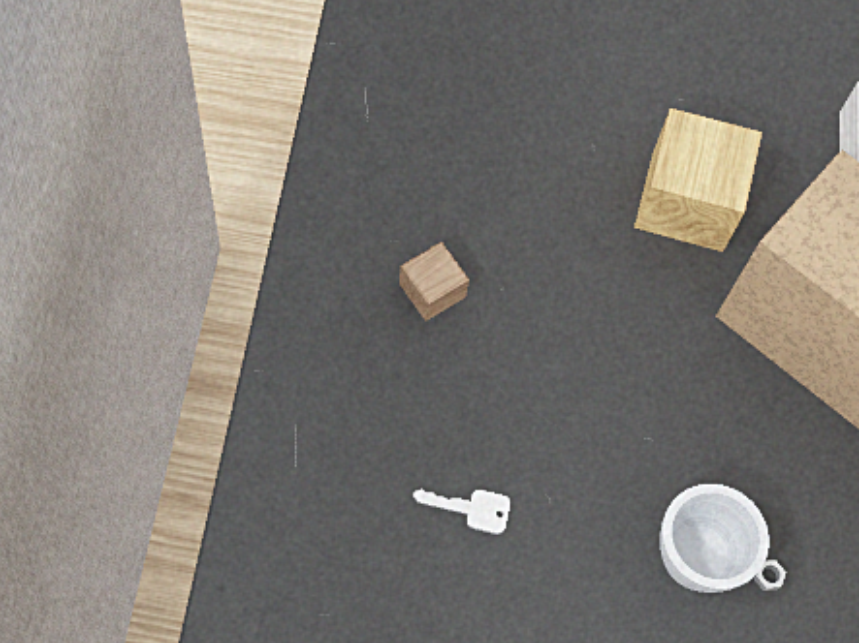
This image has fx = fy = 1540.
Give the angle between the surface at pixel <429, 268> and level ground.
Roughly 0 degrees
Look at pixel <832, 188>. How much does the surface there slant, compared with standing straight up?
Roughly 90 degrees
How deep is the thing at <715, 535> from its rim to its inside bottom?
Roughly 3.6 cm
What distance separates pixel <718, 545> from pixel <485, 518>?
Roughly 11.6 cm
